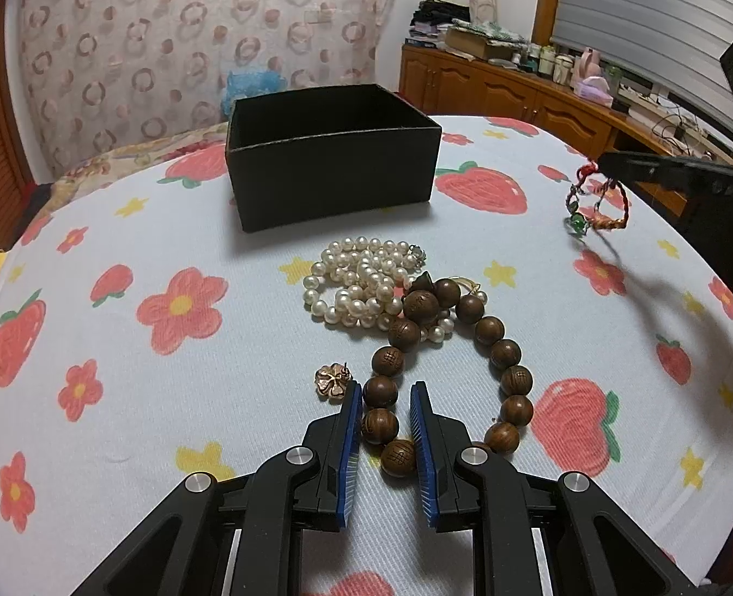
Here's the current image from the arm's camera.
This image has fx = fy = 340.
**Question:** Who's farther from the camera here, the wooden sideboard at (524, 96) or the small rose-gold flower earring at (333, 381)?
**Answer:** wooden sideboard

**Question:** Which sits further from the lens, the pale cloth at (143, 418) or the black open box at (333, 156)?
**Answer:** black open box

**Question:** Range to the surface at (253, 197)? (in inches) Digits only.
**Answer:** 7.1

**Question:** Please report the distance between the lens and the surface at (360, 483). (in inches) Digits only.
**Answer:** 4.2

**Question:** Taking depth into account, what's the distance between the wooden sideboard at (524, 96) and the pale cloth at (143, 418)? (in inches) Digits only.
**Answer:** 64.2

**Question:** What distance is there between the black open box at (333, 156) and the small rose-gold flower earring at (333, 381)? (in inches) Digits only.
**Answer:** 4.8

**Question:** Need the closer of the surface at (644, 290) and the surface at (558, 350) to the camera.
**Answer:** surface at (558, 350)

